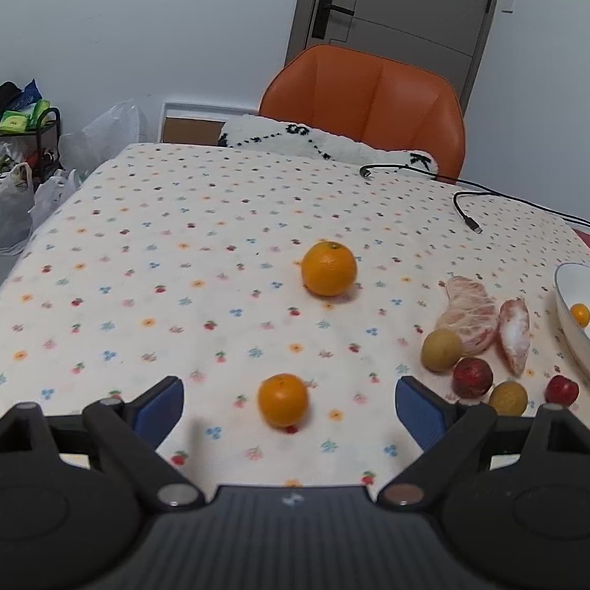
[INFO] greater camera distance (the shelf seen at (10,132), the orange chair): The shelf.
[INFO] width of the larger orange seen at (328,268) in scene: 39 mm.
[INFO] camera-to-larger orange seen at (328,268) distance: 255 mm.
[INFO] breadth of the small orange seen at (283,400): 25 mm.
